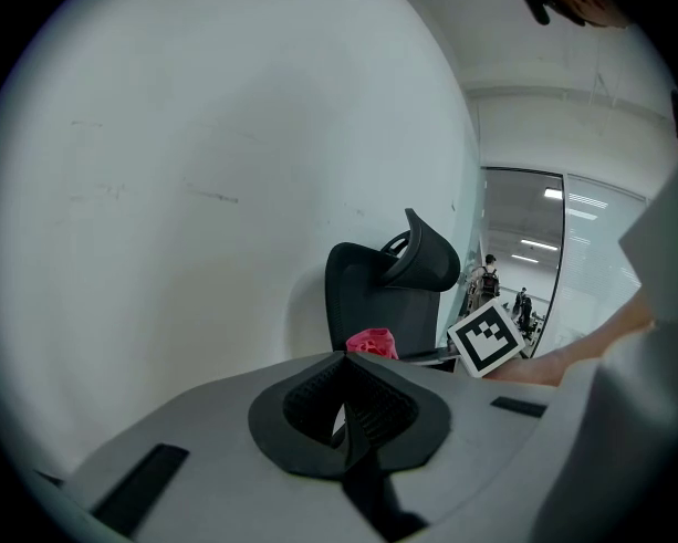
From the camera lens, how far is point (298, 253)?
30.6 centimetres

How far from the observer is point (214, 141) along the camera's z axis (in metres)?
0.171

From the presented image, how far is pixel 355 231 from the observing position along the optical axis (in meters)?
0.390

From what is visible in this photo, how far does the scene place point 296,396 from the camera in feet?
0.215

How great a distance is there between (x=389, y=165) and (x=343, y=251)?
0.335 metres

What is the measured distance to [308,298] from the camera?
338 mm

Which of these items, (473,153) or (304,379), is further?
(473,153)

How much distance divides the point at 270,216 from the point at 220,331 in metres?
0.210

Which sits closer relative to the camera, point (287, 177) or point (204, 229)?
point (204, 229)

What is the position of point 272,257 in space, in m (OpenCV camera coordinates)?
(-0.114, -0.025, 0.276)

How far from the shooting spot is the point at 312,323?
35.6cm

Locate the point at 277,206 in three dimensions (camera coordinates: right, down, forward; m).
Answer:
(-0.104, -0.110, 0.261)

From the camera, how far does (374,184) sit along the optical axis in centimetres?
39.6

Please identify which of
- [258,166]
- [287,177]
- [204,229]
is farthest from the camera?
[287,177]

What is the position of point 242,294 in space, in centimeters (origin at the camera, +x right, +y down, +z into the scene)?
(-15.9, 3.9, 25.3)

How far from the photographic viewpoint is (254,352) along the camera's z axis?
0.281m

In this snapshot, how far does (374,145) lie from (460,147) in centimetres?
111.0

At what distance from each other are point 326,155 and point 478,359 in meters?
0.403

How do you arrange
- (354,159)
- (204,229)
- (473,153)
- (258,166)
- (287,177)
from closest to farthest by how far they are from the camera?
(204,229) → (258,166) → (287,177) → (354,159) → (473,153)

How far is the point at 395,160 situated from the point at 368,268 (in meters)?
0.353

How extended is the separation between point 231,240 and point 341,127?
32.2 cm

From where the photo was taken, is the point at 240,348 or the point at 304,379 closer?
the point at 304,379

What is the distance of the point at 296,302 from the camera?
12.73 inches
